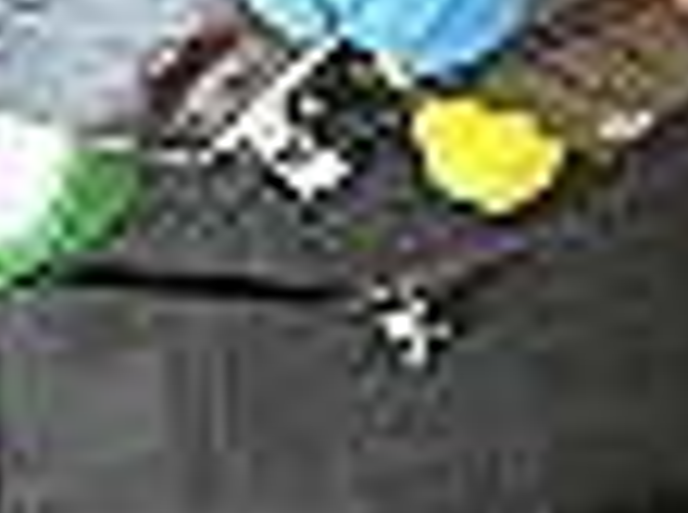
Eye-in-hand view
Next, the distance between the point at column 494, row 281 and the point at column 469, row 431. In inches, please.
7.4 in
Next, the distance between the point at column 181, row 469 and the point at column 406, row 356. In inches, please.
19.7 in
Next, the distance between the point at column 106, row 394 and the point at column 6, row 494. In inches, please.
11.9 in
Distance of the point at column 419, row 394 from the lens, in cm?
141.7 cm
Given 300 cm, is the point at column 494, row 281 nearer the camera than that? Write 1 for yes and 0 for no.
1
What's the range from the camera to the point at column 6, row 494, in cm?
199.3 cm
